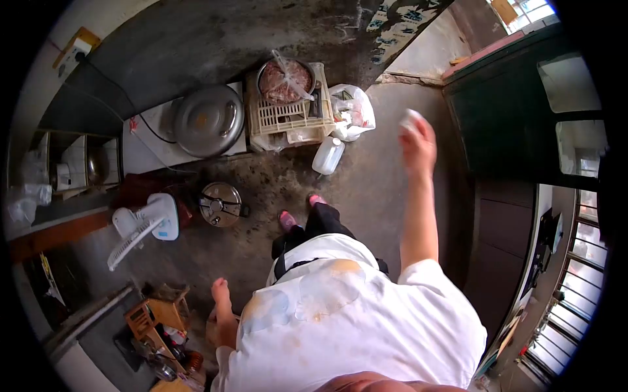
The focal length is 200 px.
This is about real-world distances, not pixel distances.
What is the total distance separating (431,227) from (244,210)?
37.71 inches

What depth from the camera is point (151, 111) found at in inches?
26.36

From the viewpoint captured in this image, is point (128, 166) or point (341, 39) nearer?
point (341, 39)

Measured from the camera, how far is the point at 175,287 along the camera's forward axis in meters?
1.267

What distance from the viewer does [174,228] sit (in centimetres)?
94.4

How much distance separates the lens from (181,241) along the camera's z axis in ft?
4.287

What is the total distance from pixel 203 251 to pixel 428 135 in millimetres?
1466

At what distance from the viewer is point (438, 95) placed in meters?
1.233

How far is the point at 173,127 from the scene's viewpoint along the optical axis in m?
0.643

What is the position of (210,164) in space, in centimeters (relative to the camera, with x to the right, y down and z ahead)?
(-59.7, -20.1, 112.3)

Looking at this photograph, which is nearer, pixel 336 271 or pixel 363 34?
pixel 336 271

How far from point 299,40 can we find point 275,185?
913mm

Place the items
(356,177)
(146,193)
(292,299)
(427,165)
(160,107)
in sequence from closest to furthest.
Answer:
(292,299)
(427,165)
(160,107)
(146,193)
(356,177)

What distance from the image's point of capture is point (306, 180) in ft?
4.211

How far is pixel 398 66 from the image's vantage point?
1162 mm

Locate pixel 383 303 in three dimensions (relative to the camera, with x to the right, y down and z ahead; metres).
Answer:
(0.095, 0.134, 0.213)

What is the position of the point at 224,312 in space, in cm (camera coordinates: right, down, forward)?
(-23.5, 32.9, 46.5)

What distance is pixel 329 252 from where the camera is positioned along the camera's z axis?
454 millimetres

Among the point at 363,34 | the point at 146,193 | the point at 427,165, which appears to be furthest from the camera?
the point at 146,193

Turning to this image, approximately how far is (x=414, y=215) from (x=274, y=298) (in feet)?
1.051

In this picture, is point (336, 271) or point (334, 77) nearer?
point (336, 271)

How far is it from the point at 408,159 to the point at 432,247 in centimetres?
19.8

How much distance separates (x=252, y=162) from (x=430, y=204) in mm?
1096
